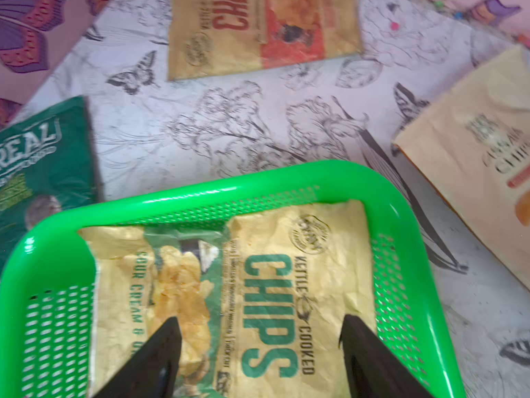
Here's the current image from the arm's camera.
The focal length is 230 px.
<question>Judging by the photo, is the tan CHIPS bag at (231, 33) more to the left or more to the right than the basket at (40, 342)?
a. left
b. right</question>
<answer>b</answer>
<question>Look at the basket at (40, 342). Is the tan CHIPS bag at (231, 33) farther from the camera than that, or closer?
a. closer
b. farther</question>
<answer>b</answer>
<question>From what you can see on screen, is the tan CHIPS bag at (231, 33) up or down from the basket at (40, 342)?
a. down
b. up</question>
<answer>b</answer>
